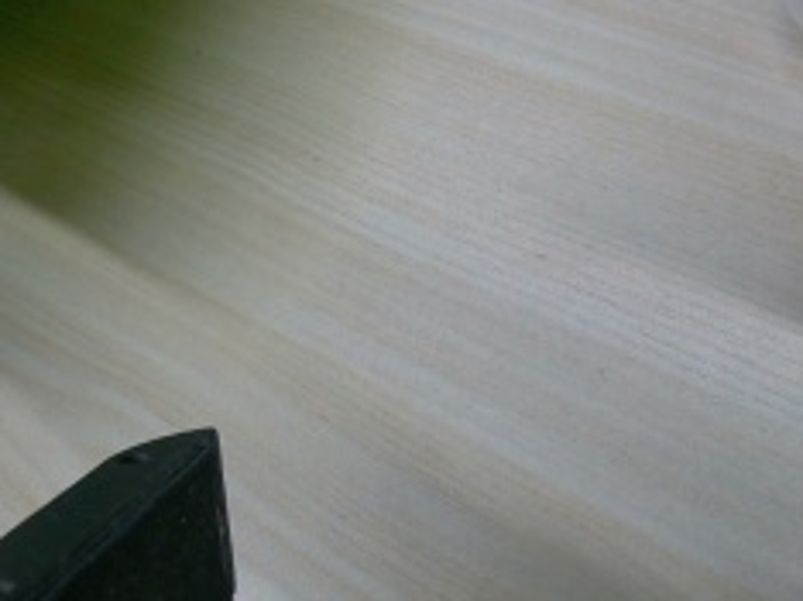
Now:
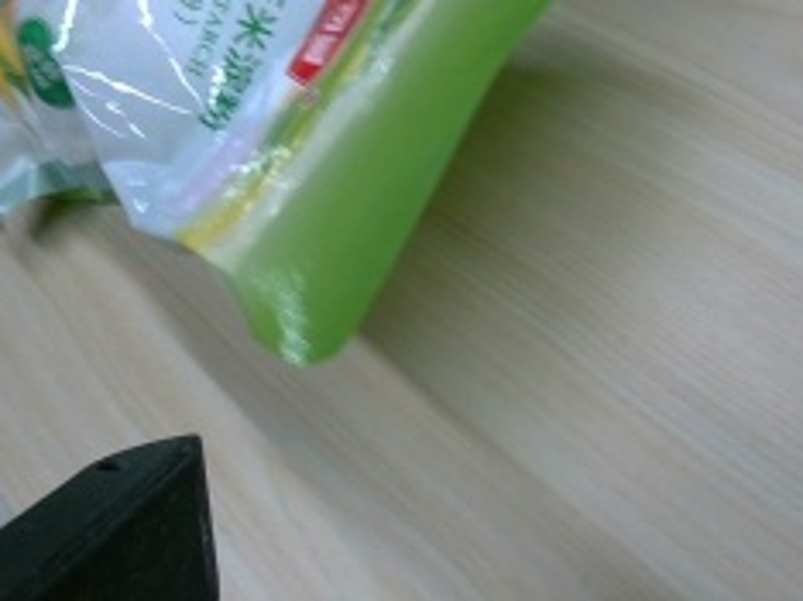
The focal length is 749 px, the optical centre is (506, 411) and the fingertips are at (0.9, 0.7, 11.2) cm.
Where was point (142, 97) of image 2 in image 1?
out of view
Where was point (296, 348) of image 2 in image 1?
out of view
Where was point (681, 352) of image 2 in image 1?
[375, 160]
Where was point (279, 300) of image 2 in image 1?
out of view
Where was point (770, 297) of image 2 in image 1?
[457, 88]
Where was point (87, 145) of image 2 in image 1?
out of view
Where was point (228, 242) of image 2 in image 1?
out of view
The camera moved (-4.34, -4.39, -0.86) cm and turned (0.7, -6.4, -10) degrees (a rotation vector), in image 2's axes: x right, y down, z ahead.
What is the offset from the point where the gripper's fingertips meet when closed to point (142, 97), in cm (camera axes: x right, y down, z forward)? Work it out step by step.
In image 1: out of view, so can't triangulate
Depth by eye ≈ 19.7 cm
Right of the camera = (x - centre x) * depth / focal length = (142 - 506) * 19.7 / 749 = -9.6 cm
Down from the camera = (y - centre y) * depth / focal length = (97 - 411) * 19.7 / 749 = -8.3 cm
From the fingertips = (right, down, depth) - fingertips = (-9.6, -8.3, 19.7) - (0.9, 0.7, 11.2) = (-10.5, -9.0, 8.5) cm
Between the fingers? no
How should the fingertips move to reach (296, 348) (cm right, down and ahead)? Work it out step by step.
In image 1: out of view, so can't triangulate
Depth by eye ≈ 14.5 cm
Right of the camera = (x - centre x) * depth / focal length = (296 - 506) * 14.5 / 749 = -4.1 cm
Down from the camera = (y - centre y) * depth / focal length = (348 - 411) * 14.5 / 749 = -1.2 cm
From the fingertips = (right, down, depth) - fingertips = (-4.1, -1.2, 14.5) - (0.9, 0.7, 11.2) = (-5.0, -1.9, 3.3) cm
Between the fingers? no
